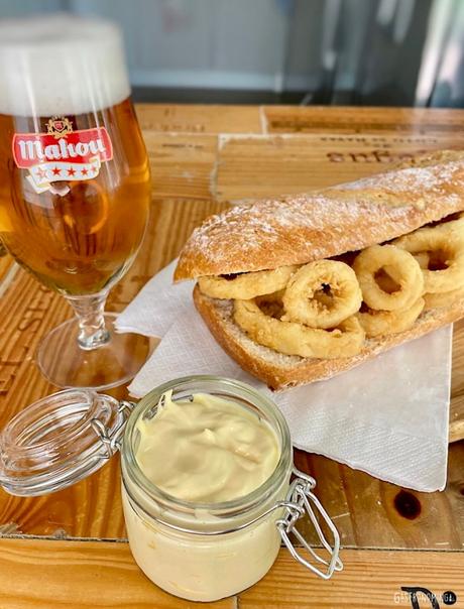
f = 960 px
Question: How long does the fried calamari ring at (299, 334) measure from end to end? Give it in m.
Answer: 0.068 metres.

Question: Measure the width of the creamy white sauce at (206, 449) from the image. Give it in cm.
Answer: Looks like 6.0 centimetres.

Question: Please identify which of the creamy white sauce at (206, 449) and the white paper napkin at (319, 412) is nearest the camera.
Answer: The closer one is the creamy white sauce.

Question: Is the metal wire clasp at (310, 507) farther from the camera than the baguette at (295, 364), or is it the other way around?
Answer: It's the baguette.

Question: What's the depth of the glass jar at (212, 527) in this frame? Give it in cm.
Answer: It's about 39.0 centimetres away.

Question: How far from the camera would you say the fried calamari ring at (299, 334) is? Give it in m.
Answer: Maybe 0.507 metres.

